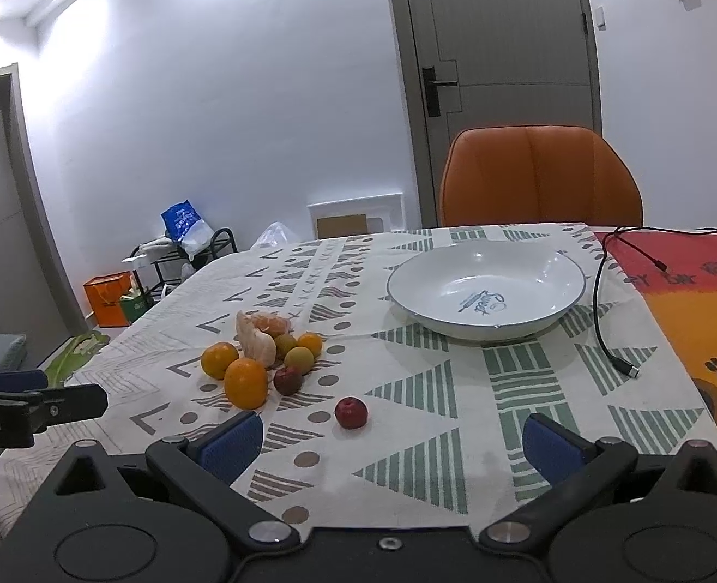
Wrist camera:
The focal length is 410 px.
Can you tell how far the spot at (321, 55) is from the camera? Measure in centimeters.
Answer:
165.9
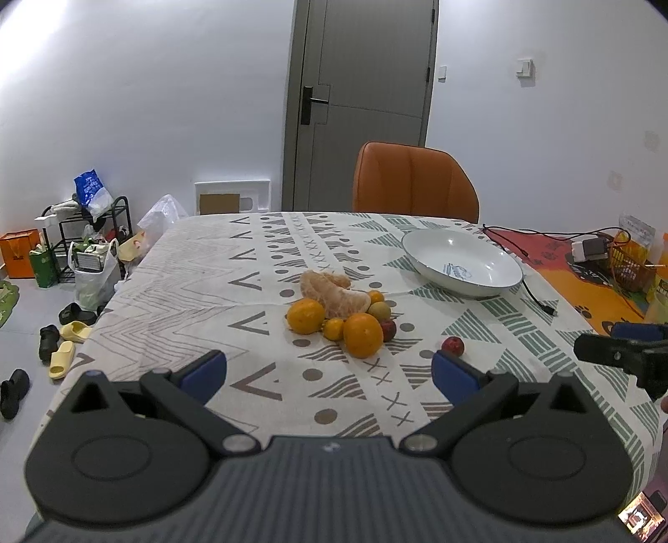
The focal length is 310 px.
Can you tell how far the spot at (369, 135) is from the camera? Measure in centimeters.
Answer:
175.4
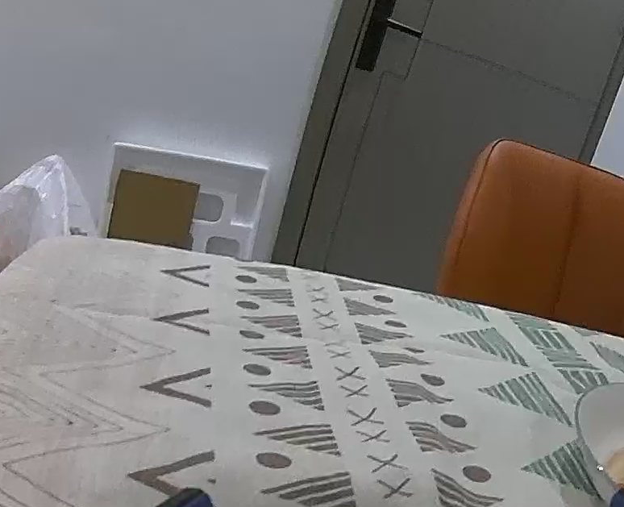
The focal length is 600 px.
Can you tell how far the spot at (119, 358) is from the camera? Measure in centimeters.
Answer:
36.2
